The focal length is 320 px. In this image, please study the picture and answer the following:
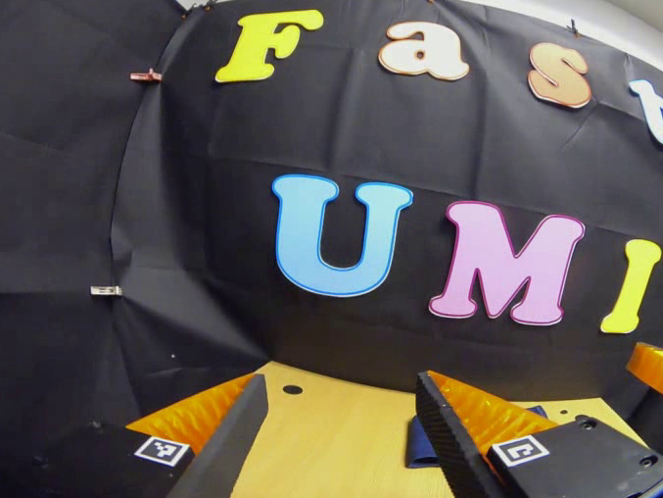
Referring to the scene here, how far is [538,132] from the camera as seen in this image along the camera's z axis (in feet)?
2.067

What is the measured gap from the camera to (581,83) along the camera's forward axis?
1.910 feet

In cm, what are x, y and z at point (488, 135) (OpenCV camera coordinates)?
(38.9, -31.7, 66.3)

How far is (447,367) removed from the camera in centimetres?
74.8

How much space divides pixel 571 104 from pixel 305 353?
1.147 meters

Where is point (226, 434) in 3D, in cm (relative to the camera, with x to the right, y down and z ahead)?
(-3.8, 7.5, 8.9)

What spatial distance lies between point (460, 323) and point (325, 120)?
2.228ft

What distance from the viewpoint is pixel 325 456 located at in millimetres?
539

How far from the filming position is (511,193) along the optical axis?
0.652 m

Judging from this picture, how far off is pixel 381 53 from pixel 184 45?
73.9 cm

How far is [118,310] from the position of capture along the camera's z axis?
0.771 meters

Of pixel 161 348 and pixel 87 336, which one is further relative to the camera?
pixel 161 348

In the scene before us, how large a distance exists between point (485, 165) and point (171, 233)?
89.3 cm

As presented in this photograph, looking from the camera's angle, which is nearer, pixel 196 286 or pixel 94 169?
pixel 94 169

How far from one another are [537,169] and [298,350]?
876 mm

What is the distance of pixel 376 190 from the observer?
28.72 inches

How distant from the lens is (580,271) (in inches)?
23.86

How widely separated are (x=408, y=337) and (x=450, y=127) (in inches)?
24.00

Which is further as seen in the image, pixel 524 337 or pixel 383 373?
pixel 383 373

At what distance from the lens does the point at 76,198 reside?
634 mm

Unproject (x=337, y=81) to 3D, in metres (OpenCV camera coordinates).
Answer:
(0.012, -0.520, 0.751)
